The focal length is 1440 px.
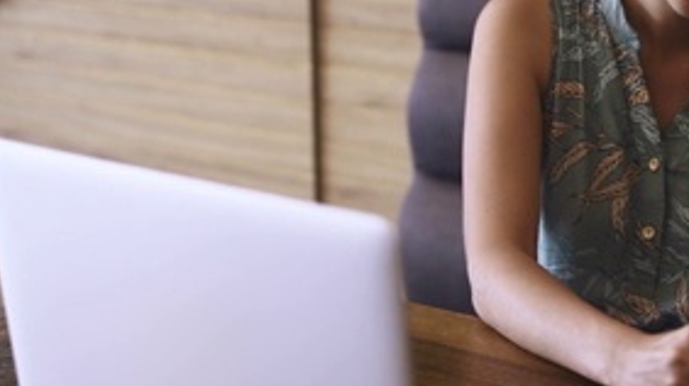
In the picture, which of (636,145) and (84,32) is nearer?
(636,145)

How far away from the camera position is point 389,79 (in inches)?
124

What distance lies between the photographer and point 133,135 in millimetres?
3615

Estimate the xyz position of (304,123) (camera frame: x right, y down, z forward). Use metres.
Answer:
(-0.09, -0.16, 3.29)

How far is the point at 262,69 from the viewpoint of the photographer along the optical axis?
3.32 metres

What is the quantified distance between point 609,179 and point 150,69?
6.46 feet

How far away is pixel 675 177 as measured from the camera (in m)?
1.76

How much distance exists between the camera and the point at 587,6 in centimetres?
183

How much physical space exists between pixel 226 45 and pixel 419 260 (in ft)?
3.21

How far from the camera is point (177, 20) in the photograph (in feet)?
11.3

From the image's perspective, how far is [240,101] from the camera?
133 inches

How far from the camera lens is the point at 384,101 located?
316 centimetres

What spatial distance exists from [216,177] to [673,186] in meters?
1.87

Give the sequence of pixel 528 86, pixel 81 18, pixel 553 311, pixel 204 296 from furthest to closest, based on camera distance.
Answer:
pixel 81 18
pixel 528 86
pixel 553 311
pixel 204 296

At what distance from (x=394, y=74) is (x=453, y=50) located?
1.58 ft

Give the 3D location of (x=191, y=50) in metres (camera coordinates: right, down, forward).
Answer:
(-0.36, -0.34, 3.45)

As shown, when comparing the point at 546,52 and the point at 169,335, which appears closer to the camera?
the point at 169,335

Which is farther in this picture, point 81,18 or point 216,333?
point 81,18

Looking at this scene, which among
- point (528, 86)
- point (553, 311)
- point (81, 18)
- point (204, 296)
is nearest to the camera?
point (204, 296)

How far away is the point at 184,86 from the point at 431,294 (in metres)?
1.12

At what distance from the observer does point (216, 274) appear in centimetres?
98

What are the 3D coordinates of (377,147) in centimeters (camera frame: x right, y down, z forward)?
(7, -10, 321)

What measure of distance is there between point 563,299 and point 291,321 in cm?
56
